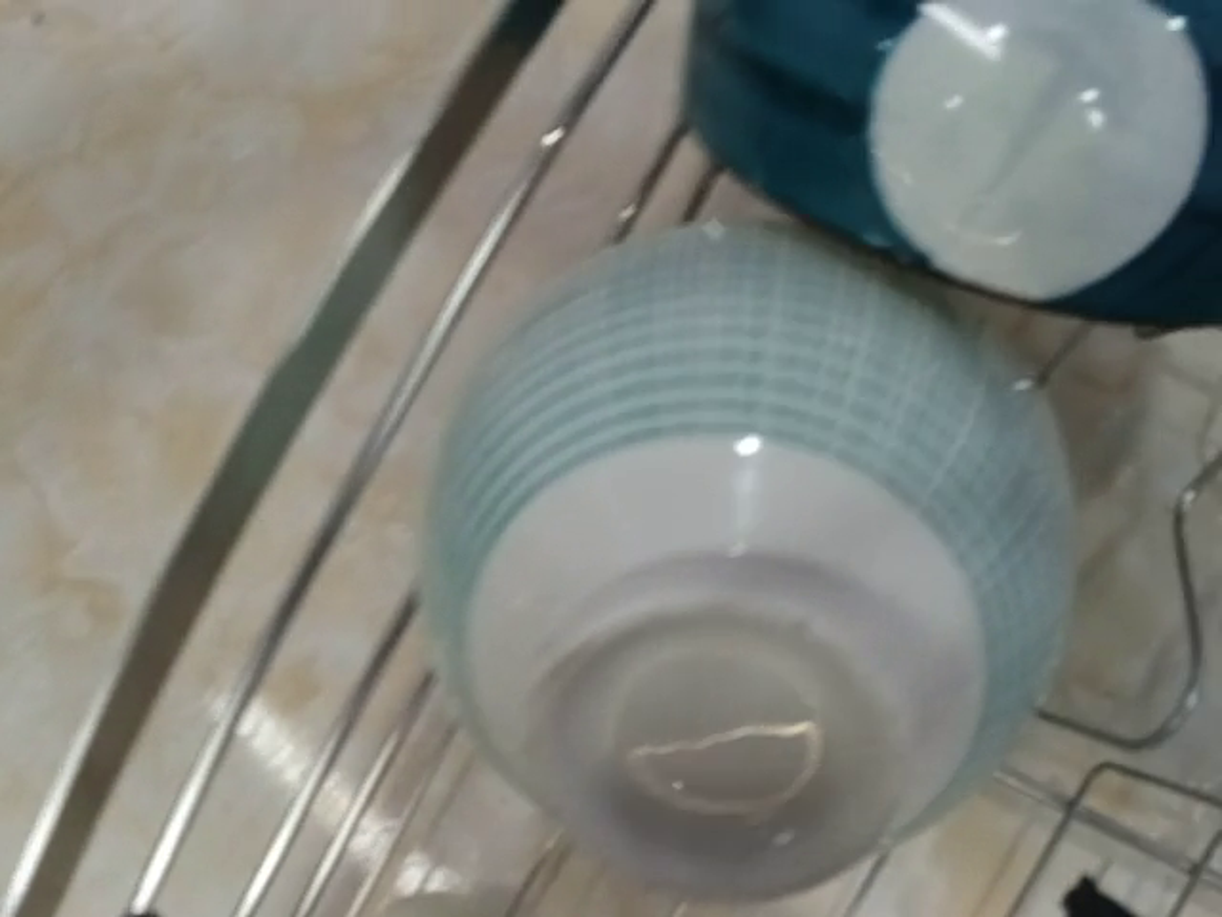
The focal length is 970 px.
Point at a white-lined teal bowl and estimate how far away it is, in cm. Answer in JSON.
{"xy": [749, 558], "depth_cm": 11.3}
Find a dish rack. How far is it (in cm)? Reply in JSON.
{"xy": [1045, 812], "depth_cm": 20.4}
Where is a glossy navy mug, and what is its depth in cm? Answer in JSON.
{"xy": [1020, 148], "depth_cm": 11.1}
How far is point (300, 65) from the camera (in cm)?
27.1
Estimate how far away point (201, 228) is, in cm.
26.6
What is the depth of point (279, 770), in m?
0.23
